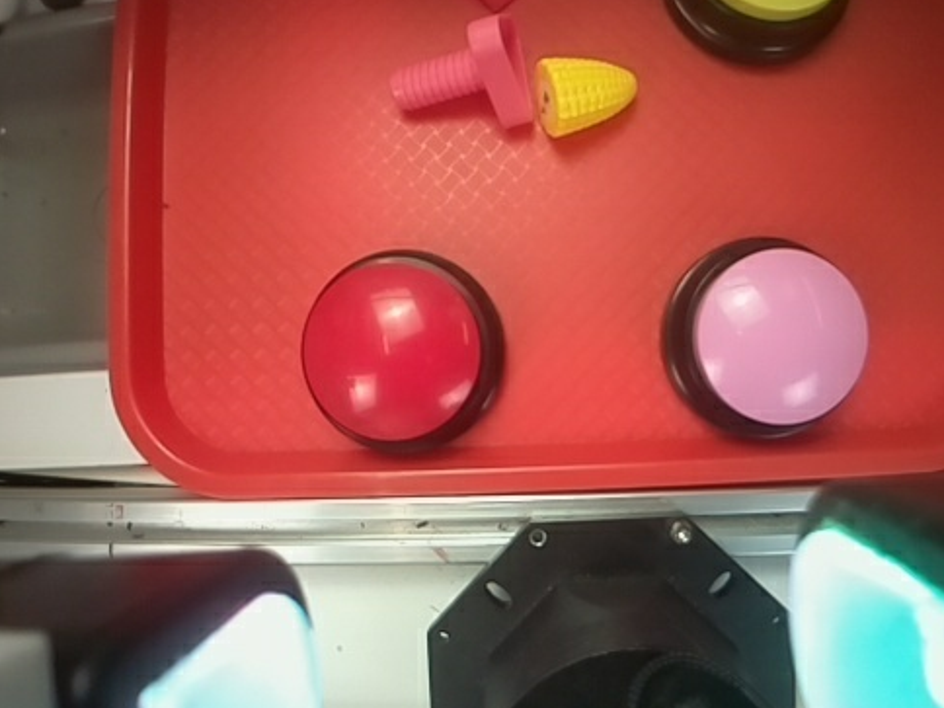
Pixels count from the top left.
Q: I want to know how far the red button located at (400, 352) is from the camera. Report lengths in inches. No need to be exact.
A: 10 inches.
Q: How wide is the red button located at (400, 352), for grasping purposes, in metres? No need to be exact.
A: 0.08 metres.
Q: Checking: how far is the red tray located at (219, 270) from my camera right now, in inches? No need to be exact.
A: 11 inches.
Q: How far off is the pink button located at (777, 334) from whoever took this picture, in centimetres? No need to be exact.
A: 26 centimetres.
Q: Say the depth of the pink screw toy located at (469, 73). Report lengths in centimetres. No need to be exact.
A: 27 centimetres.
